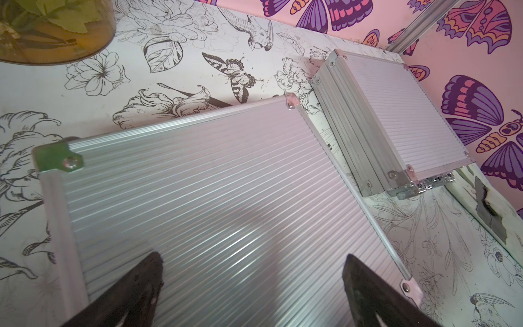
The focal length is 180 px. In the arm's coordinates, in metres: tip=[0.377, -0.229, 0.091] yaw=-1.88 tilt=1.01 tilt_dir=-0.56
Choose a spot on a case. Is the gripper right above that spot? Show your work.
Case: pixel (224, 188)
Where the gripper would land: (240, 264)
Offset right in the picture ≈ -0.013 m
Offset up in the picture ≈ 0.044 m
Picture right, in the arm's axes = (cos(yaw), sin(yaw)) = (cos(-1.88), sin(-1.88)) = (-0.304, -0.953)
Picture up, in the arm's axes = (-sin(yaw), cos(yaw)) = (0.953, -0.304)
Move = offset right · picture right + offset up · picture up = -0.013 · (-0.304, -0.953) + 0.044 · (0.953, -0.304) = (0.046, -0.001) m
Goal = tip + move = (0.377, -0.229) + (0.046, -0.001) = (0.423, -0.230) m
Distance to move = √(0.046² + (-0.001)²) = 0.046 m
Lined up (within 0.02 m)? 0.046 ≥ 0.02, so no
